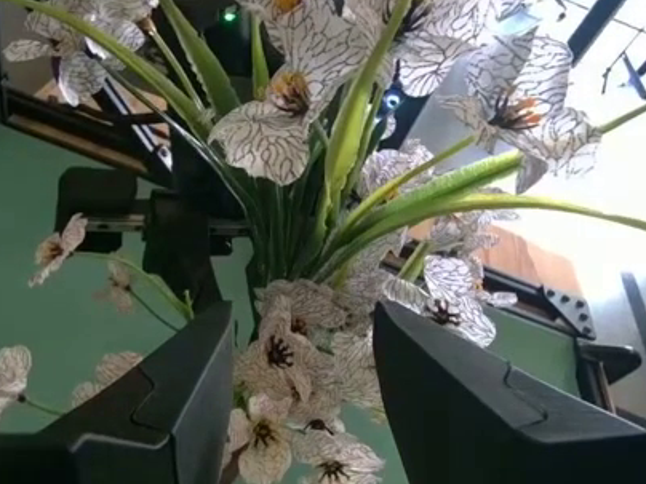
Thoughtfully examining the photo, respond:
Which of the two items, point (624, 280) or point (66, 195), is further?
point (624, 280)

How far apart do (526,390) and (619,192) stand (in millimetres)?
3228

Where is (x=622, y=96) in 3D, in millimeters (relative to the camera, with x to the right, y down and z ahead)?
(2033, -996, 3758)

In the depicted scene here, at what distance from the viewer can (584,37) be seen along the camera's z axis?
12.113 feet

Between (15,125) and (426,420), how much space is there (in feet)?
2.009

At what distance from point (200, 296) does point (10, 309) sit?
0.888ft

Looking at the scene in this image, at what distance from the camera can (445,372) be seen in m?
0.076

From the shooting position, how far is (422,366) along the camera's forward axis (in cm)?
8.2

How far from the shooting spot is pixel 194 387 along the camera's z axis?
67 millimetres

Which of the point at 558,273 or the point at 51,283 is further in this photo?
the point at 558,273

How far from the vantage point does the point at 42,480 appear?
3.3 cm

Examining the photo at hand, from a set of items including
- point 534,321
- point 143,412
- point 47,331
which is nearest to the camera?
point 143,412

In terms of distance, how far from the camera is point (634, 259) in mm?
2513

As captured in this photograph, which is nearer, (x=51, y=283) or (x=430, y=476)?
(x=430, y=476)

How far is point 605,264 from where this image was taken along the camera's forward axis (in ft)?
7.917

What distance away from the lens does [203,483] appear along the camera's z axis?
7.5cm

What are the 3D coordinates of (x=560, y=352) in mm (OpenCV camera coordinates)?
(271, 127, 630)

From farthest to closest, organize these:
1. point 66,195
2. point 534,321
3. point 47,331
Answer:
point 534,321 → point 47,331 → point 66,195

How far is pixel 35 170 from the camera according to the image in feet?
1.760

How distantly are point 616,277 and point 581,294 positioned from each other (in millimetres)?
1897

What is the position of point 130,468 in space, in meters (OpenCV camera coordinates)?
(-0.017, 0.020, 0.045)

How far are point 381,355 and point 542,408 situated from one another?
0.039m
